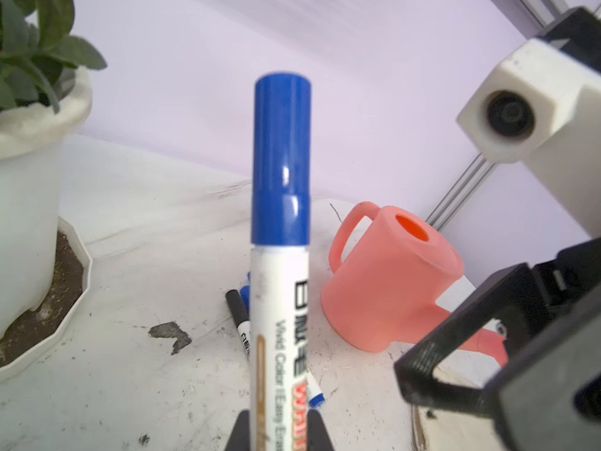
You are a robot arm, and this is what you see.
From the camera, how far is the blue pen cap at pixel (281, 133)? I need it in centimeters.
The depth is 6.5 centimeters.
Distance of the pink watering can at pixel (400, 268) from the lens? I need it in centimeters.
27.9 centimeters from the camera.
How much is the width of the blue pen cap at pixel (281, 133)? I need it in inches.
Looks like 0.5 inches.
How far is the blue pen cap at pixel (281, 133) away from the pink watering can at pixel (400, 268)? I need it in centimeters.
Around 24.3 centimeters.
